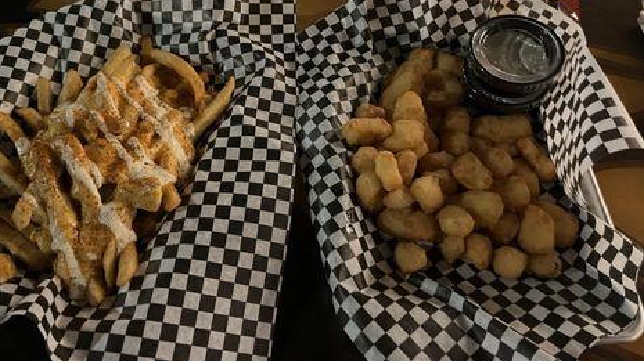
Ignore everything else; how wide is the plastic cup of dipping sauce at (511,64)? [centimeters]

7.4 centimeters

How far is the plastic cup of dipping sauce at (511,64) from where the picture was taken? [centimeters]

69.4 centimeters

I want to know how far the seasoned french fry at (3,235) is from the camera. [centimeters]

63.8 centimeters

